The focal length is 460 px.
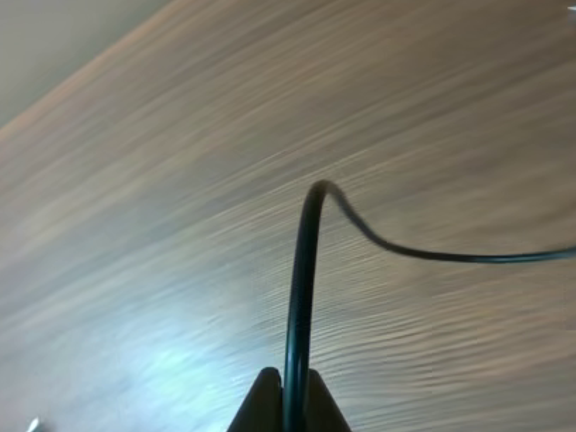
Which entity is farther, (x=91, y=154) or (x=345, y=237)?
(x=91, y=154)

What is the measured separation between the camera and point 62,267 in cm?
39.8

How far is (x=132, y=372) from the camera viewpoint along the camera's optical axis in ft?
1.075

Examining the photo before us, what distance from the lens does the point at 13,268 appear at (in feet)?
1.422

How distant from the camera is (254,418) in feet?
0.226

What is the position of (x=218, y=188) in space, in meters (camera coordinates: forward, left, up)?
(0.337, 0.051, 0.020)

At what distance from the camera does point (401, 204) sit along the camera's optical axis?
0.267 metres

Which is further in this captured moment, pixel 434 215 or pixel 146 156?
pixel 146 156

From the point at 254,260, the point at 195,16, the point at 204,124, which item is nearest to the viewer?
the point at 254,260

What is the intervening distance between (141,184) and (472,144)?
0.256m

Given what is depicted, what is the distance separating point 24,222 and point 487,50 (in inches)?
16.79

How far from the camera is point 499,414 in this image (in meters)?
0.213

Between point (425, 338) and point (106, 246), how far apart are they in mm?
266

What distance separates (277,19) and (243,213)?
0.519ft

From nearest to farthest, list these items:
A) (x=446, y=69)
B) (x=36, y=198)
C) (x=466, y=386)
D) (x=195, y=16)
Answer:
(x=466, y=386) < (x=446, y=69) < (x=195, y=16) < (x=36, y=198)

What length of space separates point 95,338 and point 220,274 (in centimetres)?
12.4

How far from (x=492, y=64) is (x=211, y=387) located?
261 mm

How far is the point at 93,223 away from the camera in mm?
394

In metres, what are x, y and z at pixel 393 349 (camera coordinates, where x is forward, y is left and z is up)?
(0.246, -0.057, -0.072)

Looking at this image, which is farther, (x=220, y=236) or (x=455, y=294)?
(x=220, y=236)

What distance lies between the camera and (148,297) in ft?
1.117

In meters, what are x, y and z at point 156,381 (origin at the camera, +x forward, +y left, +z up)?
(0.316, 0.091, -0.115)

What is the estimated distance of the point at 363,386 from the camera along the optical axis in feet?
0.812
